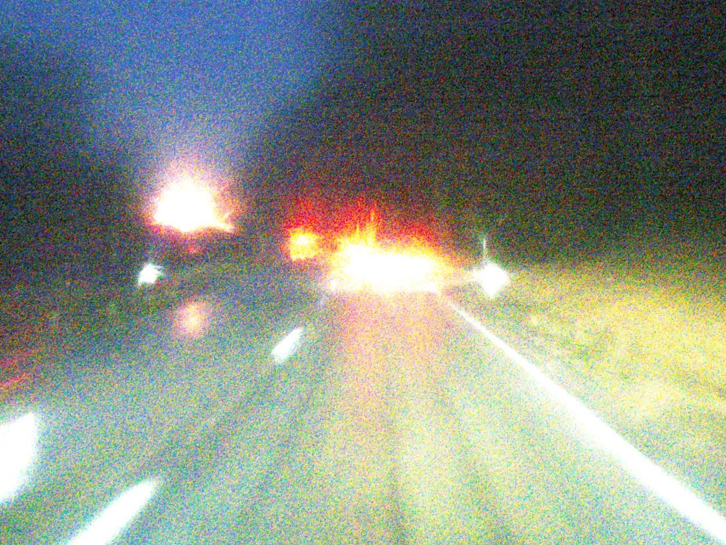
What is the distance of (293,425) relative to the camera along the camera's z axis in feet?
27.6

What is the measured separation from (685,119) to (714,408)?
14889mm

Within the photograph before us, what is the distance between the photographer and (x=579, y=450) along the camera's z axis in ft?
24.3

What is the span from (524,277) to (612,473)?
2121cm

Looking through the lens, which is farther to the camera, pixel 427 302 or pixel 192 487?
pixel 427 302

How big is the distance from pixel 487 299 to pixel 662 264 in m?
7.28

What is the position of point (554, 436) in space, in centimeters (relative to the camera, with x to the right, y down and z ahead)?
(165, 134, 822)

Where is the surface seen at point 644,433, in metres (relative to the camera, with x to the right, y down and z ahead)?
(2.33, 1.27, 7.86)

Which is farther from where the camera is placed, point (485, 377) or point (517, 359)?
point (517, 359)

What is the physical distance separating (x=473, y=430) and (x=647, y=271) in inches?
426

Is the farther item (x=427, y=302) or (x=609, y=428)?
(x=427, y=302)

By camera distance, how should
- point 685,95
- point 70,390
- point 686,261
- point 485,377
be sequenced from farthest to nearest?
1. point 685,95
2. point 686,261
3. point 485,377
4. point 70,390

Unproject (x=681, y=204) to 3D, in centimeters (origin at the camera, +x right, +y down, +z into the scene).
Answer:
(705, -143, 2093)

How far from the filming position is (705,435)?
23.5ft

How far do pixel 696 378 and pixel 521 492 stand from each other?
5130 millimetres

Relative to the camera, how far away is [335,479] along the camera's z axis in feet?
21.9

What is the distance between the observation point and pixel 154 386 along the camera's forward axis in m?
9.66

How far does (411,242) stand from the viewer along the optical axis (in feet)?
87.4

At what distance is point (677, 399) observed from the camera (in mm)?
8738

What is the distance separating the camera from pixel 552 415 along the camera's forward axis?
9097 mm

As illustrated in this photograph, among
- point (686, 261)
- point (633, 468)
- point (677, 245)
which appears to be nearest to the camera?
point (633, 468)

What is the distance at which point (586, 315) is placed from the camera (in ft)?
57.2

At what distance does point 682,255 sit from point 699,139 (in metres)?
4.78
